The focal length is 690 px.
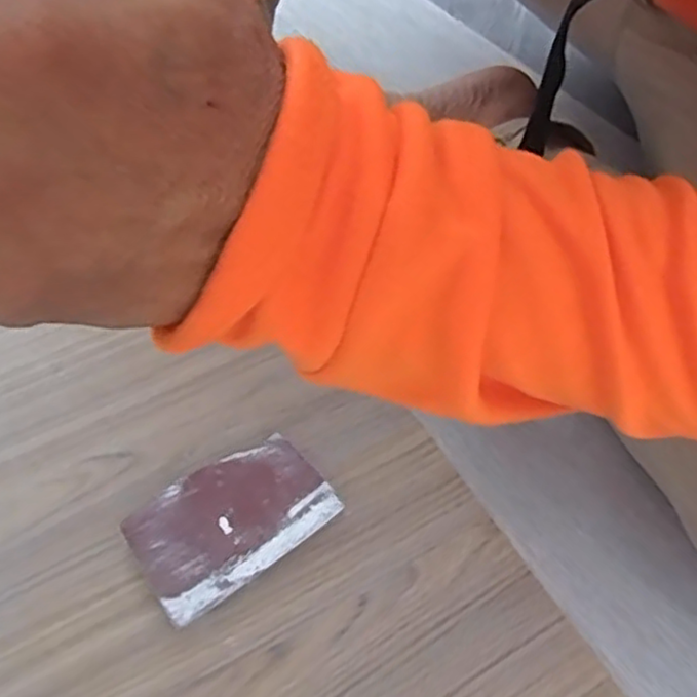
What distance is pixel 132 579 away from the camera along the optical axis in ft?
1.213

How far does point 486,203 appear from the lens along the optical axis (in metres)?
0.171

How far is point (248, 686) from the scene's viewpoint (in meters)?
0.334

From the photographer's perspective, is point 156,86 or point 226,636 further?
point 226,636

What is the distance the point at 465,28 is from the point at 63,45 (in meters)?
0.672

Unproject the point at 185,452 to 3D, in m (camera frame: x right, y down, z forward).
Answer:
(-0.096, 0.061, 0.418)

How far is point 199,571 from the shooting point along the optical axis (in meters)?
0.355

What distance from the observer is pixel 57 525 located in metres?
0.394

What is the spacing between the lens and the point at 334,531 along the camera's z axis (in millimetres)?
378

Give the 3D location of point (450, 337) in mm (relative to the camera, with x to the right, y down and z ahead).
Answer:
(27, -3, 183)

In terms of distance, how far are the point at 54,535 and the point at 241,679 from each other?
134 mm

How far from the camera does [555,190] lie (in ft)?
0.597

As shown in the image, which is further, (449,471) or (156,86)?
(449,471)

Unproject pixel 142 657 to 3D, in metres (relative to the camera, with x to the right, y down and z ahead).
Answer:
(-0.100, 0.151, 0.346)

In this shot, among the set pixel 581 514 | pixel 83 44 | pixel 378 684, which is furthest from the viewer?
pixel 581 514

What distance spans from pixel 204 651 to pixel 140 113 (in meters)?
0.285

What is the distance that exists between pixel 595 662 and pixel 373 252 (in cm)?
26.1

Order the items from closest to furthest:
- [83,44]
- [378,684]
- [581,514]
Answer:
[83,44]
[378,684]
[581,514]

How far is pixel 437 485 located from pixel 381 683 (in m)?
0.107

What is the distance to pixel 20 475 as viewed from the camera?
41.7cm

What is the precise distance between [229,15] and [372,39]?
0.599m

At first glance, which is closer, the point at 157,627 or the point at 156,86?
the point at 156,86

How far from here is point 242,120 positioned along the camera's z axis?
158 millimetres
